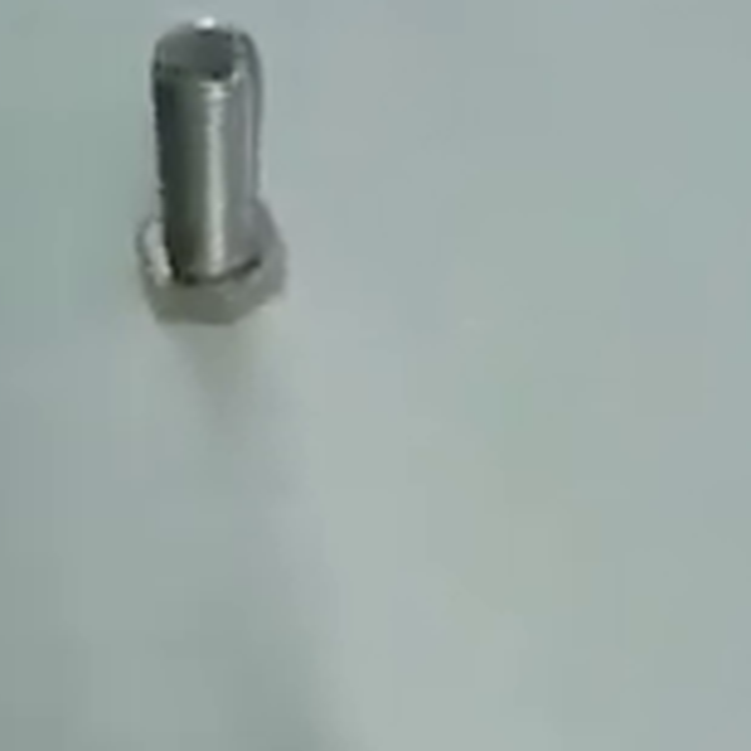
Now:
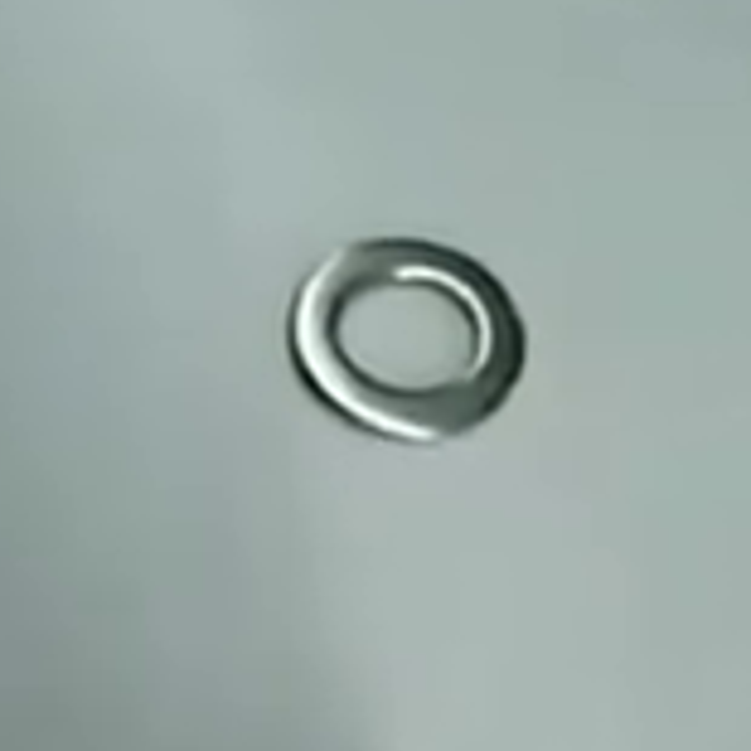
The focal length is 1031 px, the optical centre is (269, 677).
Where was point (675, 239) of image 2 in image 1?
out of view
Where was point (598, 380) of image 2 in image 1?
out of view
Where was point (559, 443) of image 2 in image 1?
out of view
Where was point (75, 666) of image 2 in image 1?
out of view
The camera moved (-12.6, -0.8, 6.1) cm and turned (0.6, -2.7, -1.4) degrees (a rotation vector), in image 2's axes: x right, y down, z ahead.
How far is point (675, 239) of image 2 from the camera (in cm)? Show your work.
In image 1: out of view, so can't triangulate
Estimated depth ≈ 15.6 cm
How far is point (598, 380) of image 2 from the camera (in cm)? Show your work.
In image 1: out of view, so can't triangulate
Estimated depth ≈ 14.9 cm
